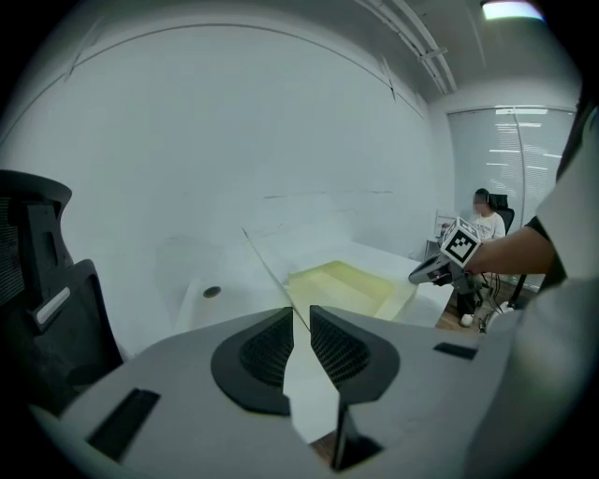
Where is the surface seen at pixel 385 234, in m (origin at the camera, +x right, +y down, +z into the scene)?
(0.685, -0.026, 1.066)

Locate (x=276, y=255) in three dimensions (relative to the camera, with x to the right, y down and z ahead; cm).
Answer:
(-12.1, 8.8, 66.8)

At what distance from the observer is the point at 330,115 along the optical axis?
0.65 meters

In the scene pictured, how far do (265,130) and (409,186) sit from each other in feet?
4.54

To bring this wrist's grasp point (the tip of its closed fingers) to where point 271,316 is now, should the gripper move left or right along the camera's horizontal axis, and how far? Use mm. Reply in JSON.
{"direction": "left", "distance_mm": 28}

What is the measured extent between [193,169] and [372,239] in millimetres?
1137

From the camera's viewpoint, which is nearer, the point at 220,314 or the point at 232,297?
the point at 220,314

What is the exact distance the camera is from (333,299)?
390mm

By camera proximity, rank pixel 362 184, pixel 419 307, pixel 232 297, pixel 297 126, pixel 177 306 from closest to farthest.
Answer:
pixel 419 307 < pixel 232 297 < pixel 177 306 < pixel 297 126 < pixel 362 184

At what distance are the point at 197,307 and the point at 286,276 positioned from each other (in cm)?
33.6

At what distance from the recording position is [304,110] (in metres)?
0.58

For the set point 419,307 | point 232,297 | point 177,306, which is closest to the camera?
point 419,307

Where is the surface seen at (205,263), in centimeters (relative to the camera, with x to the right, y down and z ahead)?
(-40.6, 10.9, 52.4)

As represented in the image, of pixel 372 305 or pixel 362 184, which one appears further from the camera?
pixel 362 184

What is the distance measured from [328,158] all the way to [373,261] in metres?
0.58

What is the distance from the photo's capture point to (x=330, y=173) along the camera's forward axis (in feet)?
2.37

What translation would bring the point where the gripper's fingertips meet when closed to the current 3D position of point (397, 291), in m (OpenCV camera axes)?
(0.233, 0.083, 0.195)

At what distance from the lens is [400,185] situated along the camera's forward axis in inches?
42.17

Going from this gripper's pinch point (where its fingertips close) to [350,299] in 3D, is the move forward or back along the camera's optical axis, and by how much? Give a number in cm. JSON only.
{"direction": "forward", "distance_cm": 27.0}

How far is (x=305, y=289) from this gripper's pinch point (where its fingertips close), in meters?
0.36

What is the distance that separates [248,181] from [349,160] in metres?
0.60

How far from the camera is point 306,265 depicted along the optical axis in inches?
24.67

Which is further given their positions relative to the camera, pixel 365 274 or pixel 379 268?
pixel 379 268

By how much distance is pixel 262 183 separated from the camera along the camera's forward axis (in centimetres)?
57.5

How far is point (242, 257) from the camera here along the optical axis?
1.953ft

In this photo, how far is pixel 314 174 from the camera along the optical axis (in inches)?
26.78

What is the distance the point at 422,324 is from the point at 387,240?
98.4 centimetres
